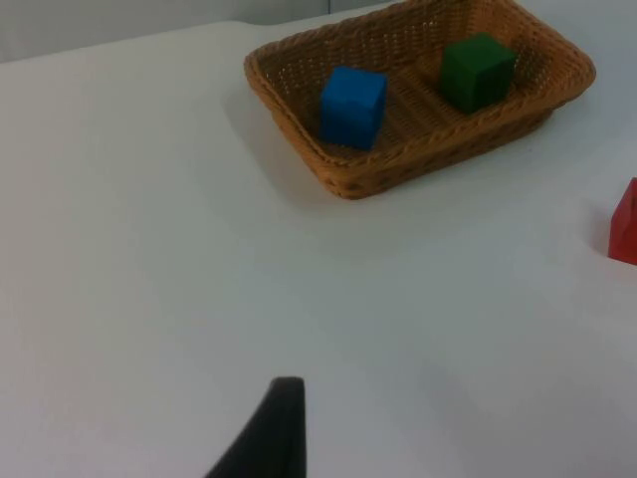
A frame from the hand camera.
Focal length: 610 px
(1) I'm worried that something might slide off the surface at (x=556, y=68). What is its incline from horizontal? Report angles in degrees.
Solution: 74
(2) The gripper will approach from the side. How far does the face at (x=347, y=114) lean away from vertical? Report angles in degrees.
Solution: 1
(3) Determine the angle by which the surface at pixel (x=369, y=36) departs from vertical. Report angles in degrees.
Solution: 18
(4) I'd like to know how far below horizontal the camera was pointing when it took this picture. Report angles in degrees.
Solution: 49
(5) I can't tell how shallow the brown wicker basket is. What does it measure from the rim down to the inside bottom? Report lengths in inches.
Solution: 2.2
